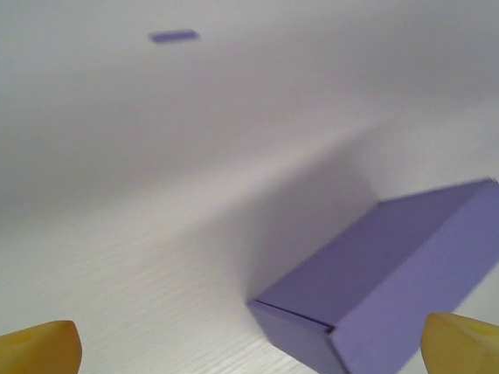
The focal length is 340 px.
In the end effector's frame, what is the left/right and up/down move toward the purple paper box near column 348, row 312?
right 51 mm / down 47 mm
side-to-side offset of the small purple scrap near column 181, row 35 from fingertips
left 48 mm
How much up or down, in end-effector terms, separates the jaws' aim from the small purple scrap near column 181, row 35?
up 77 mm
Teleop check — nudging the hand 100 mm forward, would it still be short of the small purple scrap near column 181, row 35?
yes
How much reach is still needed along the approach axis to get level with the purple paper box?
around 61 mm
